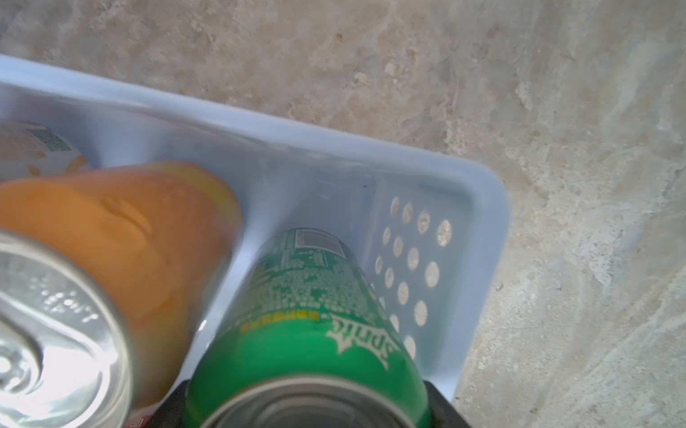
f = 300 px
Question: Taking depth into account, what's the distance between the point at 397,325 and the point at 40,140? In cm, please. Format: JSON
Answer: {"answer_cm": 17.7}

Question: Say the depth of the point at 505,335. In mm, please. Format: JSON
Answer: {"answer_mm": 210}

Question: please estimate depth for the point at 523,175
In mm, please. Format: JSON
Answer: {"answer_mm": 189}

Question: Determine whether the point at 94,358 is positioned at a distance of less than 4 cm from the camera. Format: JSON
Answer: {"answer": false}

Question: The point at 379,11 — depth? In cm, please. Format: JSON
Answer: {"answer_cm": 15.8}

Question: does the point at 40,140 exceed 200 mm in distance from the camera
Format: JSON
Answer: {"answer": false}

